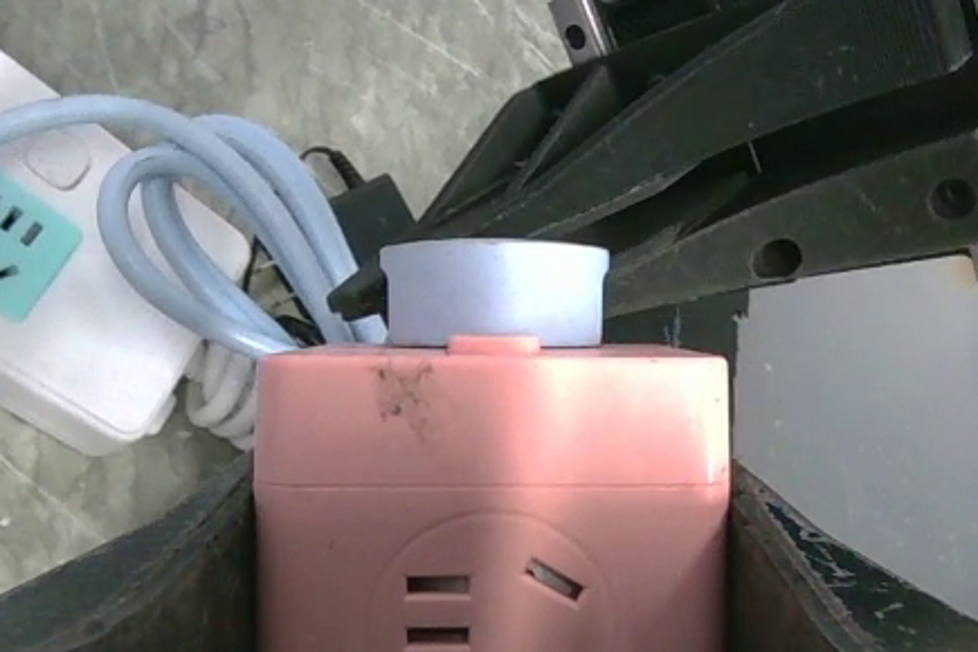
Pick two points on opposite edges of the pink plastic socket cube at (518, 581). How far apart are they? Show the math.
True size ≈ 5.5 cm
Opposite edges: (261, 581), (722, 581)
Size in pixels = 722 − 261 = 461 px
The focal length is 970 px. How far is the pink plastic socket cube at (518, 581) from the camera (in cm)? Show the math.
Distance = focal length × true size / size in pixels = 970 × 5.5 / 461 = 11.6 cm
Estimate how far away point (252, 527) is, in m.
0.12
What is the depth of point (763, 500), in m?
0.12
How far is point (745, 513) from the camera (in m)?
0.12
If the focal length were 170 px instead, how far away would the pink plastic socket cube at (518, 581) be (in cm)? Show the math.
Distance = focal length × true size / size in pixels = 170 × 5.5 / 461 = 2.0 cm
